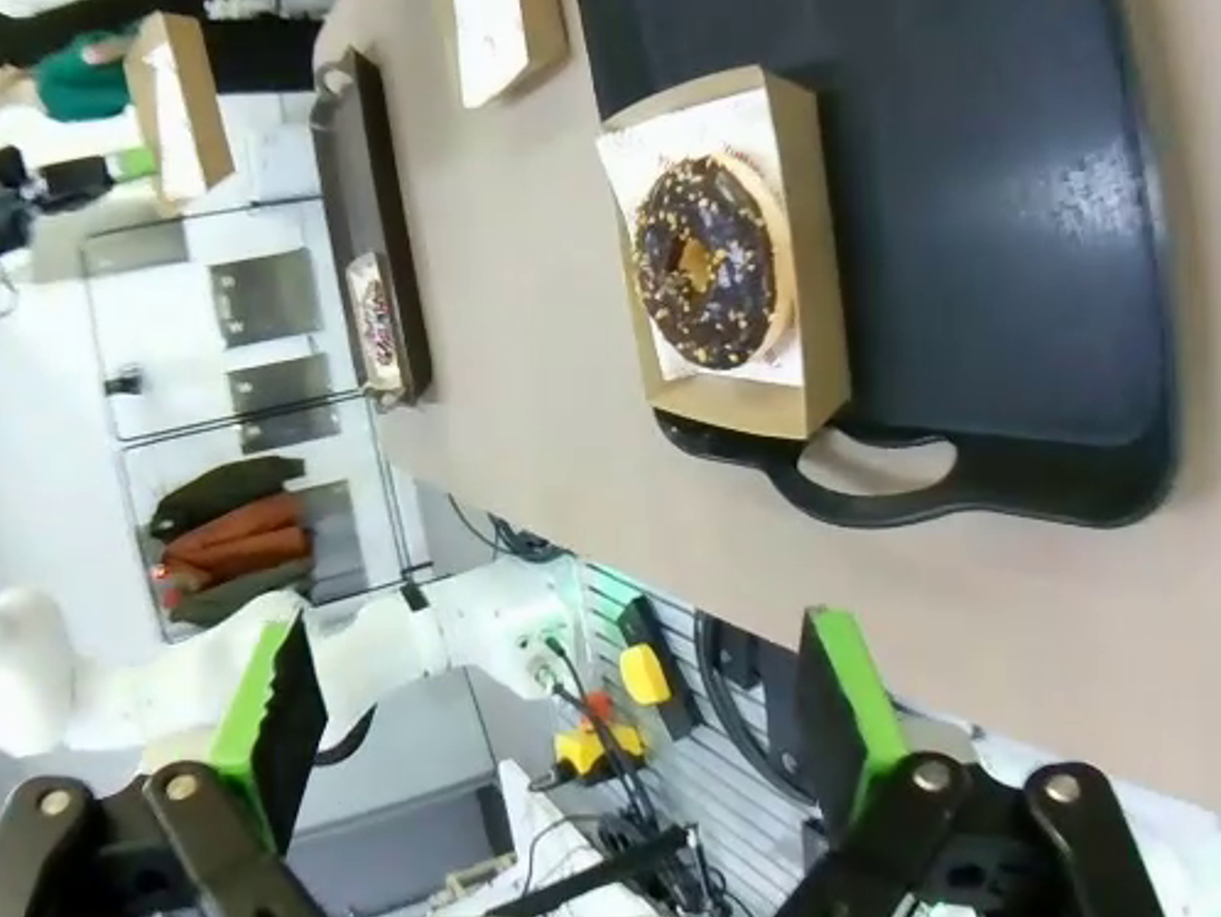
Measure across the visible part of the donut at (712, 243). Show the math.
Physical size ~ 9.1 cm
Edge pixels: (693, 157), (731, 365)
Size in the image = sqrt((731 - 693)**2 + (365 - 157)**2) = 211 px
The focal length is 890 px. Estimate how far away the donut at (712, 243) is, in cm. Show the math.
Distance from the camera = focal length * physical size / size in the image = 890 * 9.1 / 211 = 38.4 cm
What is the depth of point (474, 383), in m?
0.80
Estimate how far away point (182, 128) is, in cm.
61.7
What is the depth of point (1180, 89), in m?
0.20
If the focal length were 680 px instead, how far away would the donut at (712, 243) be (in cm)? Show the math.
Distance from the camera = focal length * physical size / size in the image = 680 * 9.1 / 211 = 29.3 cm
